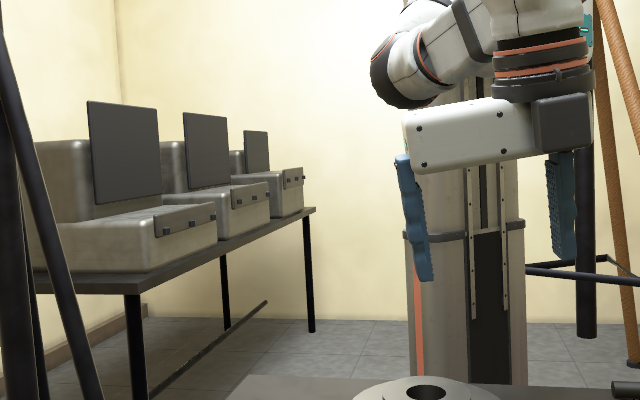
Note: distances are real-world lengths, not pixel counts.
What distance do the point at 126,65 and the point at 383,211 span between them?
6.214ft

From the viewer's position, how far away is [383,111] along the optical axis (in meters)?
3.373

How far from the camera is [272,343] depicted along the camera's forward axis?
316.8 cm

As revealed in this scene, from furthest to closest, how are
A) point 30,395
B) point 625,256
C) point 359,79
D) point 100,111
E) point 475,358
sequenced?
1. point 359,79
2. point 625,256
3. point 100,111
4. point 30,395
5. point 475,358

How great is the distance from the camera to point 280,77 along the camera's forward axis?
3497 millimetres

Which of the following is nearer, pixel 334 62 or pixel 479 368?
pixel 479 368

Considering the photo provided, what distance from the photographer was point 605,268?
3171 mm

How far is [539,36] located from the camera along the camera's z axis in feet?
1.259

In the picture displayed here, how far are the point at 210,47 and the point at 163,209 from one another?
1978mm

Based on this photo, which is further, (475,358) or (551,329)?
(551,329)

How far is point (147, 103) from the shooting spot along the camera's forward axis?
3716 millimetres

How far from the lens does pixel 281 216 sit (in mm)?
2764

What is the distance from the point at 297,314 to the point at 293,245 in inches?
17.13

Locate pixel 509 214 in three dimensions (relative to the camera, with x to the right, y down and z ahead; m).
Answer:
(0.358, 0.027, 1.094)

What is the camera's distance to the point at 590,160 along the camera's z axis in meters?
2.049

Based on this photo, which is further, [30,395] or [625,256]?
[625,256]

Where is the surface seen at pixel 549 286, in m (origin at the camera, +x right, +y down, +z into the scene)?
(1.287, 0.485, 3.248)

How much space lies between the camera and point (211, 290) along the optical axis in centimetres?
373.3

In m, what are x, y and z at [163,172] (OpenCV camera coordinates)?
(-0.588, -0.103, 2.175)

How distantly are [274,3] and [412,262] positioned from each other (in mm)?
2774

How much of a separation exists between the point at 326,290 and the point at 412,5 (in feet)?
9.714

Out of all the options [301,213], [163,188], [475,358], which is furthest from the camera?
[301,213]

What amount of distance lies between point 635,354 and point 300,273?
6.045 ft
